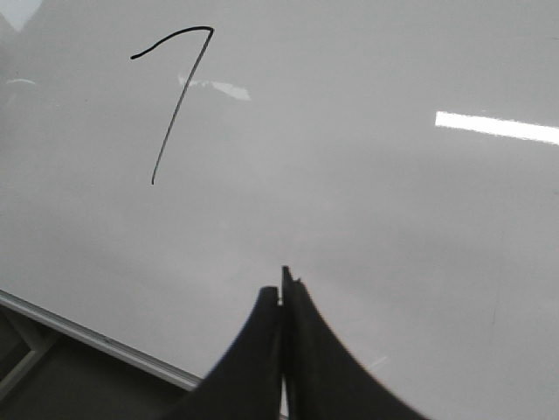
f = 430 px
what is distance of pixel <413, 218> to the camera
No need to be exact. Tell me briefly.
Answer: The picture puts pixel <413, 218> at a depth of 13 inches.
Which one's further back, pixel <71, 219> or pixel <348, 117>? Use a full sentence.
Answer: Looking at pixel <71, 219> and pixel <348, 117>, the one further back is pixel <71, 219>.
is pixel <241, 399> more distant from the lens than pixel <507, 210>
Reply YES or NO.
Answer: NO
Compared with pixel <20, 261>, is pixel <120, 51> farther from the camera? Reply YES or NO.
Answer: NO
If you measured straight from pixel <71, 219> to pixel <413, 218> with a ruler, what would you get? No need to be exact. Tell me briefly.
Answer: Pixel <71, 219> and pixel <413, 218> sit about 15 inches from each other.
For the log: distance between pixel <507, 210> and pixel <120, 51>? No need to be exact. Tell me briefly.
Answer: The 3D distance between pixel <507, 210> and pixel <120, 51> comes to 15 inches.
